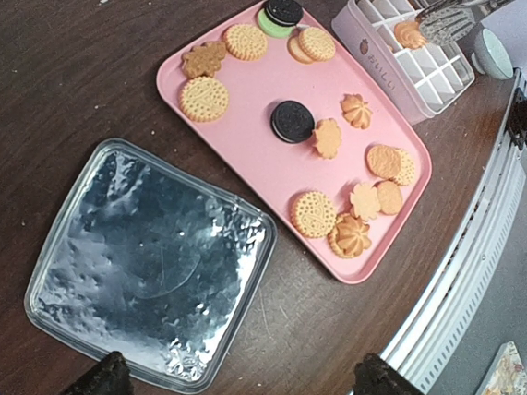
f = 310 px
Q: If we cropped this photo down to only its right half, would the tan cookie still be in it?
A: yes
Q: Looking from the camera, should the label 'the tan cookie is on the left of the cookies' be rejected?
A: yes
